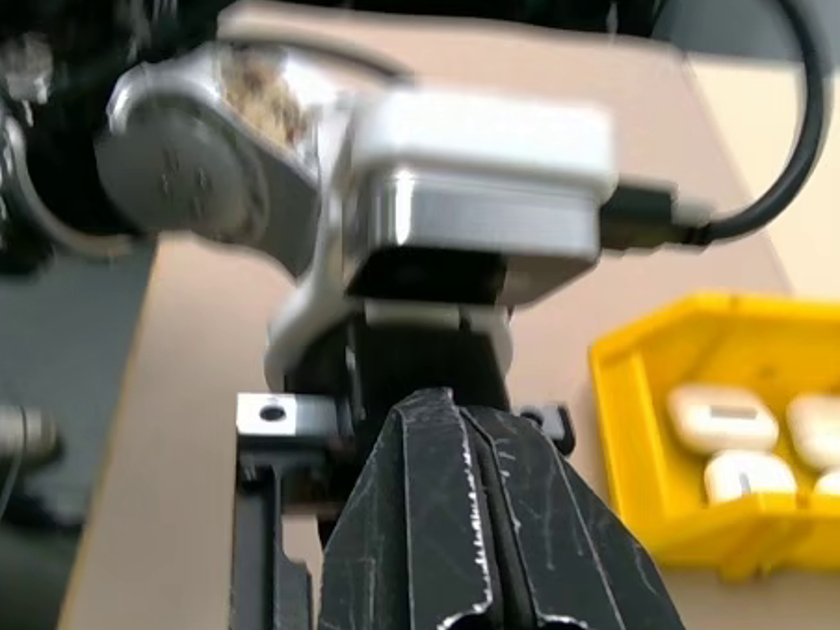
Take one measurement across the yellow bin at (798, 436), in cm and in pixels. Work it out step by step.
True size ≈ 12.4 cm
Opposite edges: (795, 568), (803, 302)
Apparent size = sqrt((803 - 795)^2 + (568 - 302)^2) = 266 px
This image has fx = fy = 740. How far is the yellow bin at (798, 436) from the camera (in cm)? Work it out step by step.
Depth = focal length * true size / apparent size = 740 * 12.4 / 266 = 34.5 cm
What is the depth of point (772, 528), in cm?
29.7
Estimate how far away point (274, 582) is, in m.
0.137
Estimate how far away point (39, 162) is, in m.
0.262
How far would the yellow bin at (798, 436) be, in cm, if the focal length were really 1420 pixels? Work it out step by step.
Depth = focal length * true size / apparent size = 1420 * 12.4 / 266 = 66.2 cm
